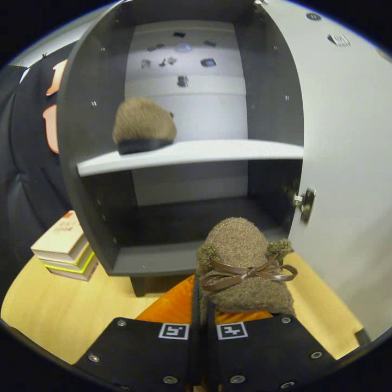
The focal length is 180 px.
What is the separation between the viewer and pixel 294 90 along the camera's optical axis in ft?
0.729

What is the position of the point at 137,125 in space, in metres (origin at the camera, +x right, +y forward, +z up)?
(-0.075, 0.203, 0.103)

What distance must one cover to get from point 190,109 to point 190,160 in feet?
1.056

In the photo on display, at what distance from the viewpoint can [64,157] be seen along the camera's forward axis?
0.169 m

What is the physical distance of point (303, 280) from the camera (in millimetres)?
309

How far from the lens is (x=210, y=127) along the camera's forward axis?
1.552 ft

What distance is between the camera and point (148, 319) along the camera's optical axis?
7.3 centimetres

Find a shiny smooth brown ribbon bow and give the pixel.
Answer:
(243, 274)

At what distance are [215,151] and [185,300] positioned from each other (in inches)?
7.46

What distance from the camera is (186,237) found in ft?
1.163

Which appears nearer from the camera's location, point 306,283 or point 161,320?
point 161,320

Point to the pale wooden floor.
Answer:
[69, 310]

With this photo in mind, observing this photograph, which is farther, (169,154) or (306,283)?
(306,283)

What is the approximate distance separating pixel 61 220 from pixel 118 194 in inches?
12.81

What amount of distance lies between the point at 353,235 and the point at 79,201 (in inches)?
14.07

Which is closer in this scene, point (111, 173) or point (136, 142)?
point (136, 142)

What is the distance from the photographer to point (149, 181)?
48.1cm

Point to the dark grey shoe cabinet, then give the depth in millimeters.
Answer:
[98, 163], 206 millimeters

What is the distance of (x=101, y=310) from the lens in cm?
25.8

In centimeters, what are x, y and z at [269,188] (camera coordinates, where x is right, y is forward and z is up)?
(17.0, 38.9, 2.2)
